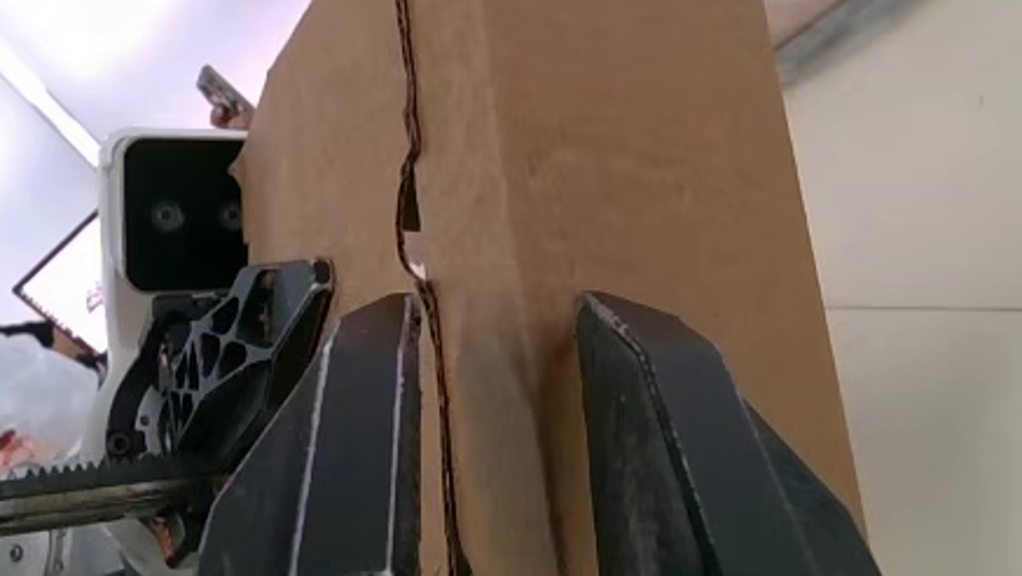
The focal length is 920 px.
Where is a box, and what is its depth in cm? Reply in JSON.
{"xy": [590, 136], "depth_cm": 11.3}
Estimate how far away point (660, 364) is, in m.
0.076
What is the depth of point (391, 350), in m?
0.081
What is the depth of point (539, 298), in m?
0.102
